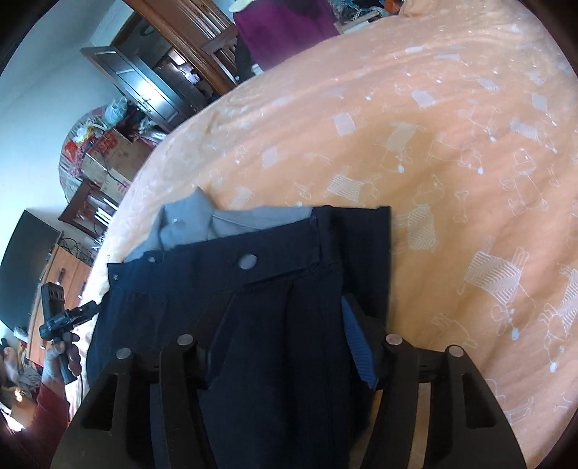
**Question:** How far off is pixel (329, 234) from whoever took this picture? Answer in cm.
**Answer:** That's 15.9cm.

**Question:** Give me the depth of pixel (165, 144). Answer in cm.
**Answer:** Maybe 91.2cm.

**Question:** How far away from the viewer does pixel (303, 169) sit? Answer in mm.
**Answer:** Roughly 233mm.

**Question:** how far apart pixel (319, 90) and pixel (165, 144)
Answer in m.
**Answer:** It comes to 0.911m.

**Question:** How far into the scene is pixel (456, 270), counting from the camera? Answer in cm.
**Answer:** That's 11.0cm.

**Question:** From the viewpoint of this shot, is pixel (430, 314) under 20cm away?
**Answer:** yes

